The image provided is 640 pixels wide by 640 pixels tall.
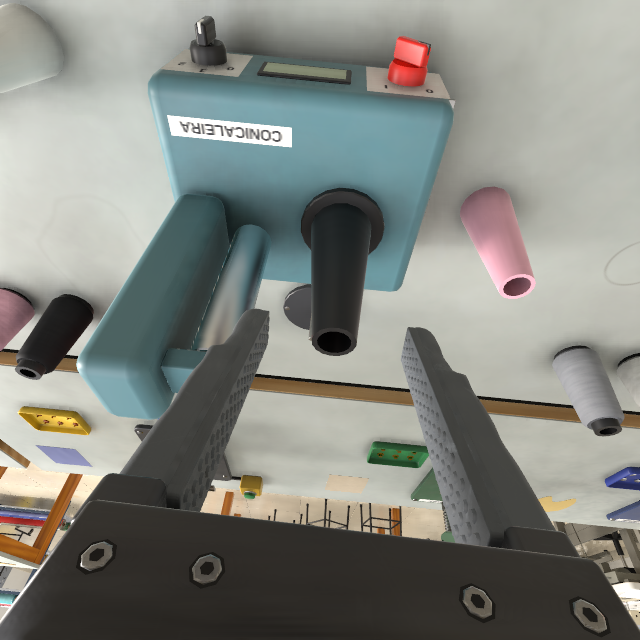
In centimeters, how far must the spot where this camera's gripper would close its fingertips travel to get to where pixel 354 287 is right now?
9.0

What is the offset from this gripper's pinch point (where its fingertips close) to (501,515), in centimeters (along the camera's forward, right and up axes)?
(-9.2, 3.0, -3.3)

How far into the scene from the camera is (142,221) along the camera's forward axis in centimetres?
44.6

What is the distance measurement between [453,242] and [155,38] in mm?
350

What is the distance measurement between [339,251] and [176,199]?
0.157m

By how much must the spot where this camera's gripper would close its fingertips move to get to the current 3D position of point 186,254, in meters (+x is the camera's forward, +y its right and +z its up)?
(0.087, -0.099, 0.052)

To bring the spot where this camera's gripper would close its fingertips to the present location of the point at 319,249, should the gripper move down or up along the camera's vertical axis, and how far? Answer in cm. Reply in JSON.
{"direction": "up", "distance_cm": 5.9}

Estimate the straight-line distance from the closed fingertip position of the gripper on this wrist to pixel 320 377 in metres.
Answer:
0.510

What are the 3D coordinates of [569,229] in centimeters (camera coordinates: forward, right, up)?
(41.2, 27.6, 10.0)

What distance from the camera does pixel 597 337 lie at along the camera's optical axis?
0.538 meters

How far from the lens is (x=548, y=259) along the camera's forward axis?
0.444m

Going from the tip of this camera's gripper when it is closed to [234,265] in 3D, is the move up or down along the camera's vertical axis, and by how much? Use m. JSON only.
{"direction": "up", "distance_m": 0.047}

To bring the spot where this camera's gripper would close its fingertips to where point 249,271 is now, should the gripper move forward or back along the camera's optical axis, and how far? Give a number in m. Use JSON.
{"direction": "forward", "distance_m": 0.104}

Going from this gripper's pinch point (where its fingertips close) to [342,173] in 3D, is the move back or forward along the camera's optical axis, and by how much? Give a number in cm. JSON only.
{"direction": "forward", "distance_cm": 12.2}

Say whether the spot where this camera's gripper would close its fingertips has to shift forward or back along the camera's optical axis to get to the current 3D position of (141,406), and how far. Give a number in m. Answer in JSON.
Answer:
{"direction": "forward", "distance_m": 0.048}

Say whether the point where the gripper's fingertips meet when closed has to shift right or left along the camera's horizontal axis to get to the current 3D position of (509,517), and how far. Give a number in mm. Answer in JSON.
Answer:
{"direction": "right", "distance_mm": 31}

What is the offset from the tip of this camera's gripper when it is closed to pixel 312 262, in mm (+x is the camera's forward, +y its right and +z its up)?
(113, -13, 50)

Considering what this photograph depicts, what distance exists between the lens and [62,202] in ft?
1.423

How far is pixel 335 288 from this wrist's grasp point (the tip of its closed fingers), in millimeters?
82

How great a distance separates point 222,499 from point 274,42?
4.625m
